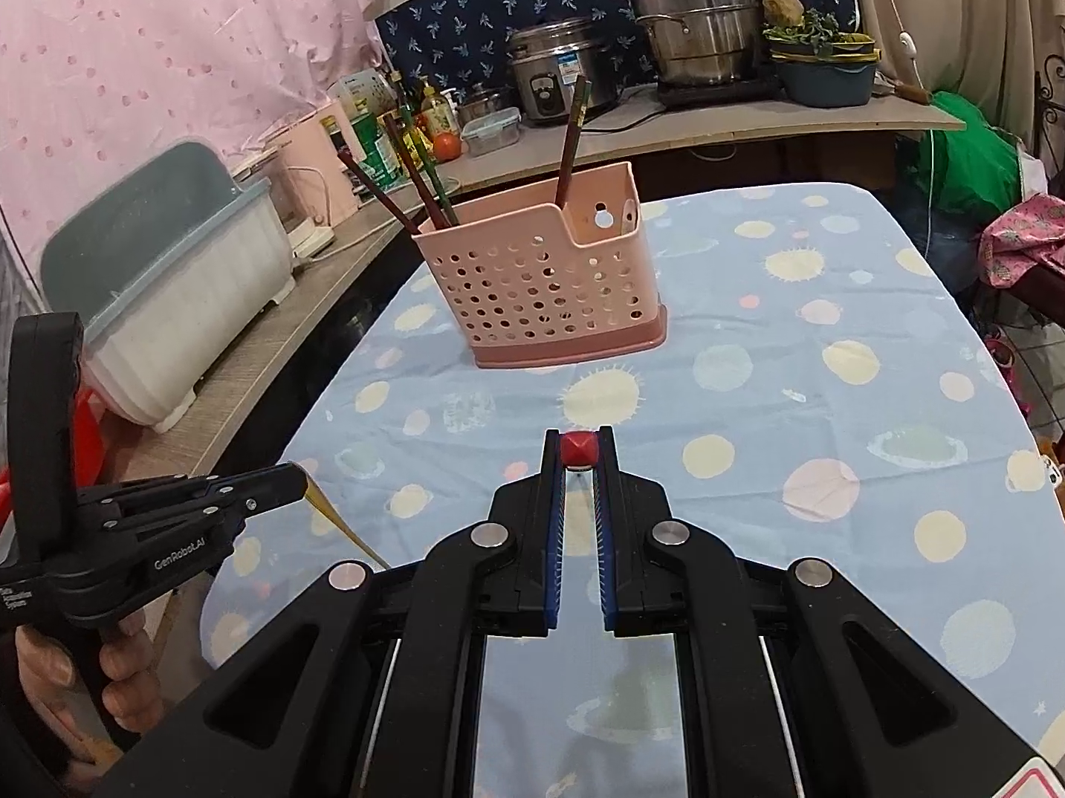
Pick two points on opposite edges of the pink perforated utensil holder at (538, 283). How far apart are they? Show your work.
Physical size ≈ 16.0 cm
Edge pixels: (518, 187), (561, 363)
Apparent size = √((561 - 518)² + (363 - 187)²) = 181 px
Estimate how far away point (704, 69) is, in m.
0.85
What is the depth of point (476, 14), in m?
1.13
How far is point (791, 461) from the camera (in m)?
0.27
